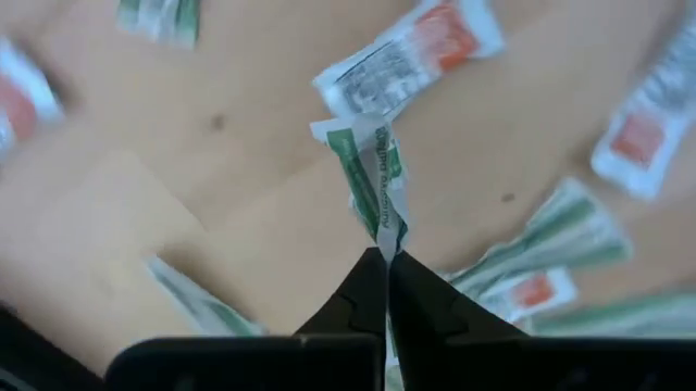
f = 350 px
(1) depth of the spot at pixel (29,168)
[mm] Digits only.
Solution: 142
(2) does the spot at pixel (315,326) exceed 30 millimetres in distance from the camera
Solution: yep
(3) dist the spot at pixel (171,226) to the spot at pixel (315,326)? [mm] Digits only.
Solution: 118
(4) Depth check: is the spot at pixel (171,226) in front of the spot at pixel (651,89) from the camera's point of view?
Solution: nope
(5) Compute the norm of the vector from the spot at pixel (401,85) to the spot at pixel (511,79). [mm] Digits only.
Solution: 38
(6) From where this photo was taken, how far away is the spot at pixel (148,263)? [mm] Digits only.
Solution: 162
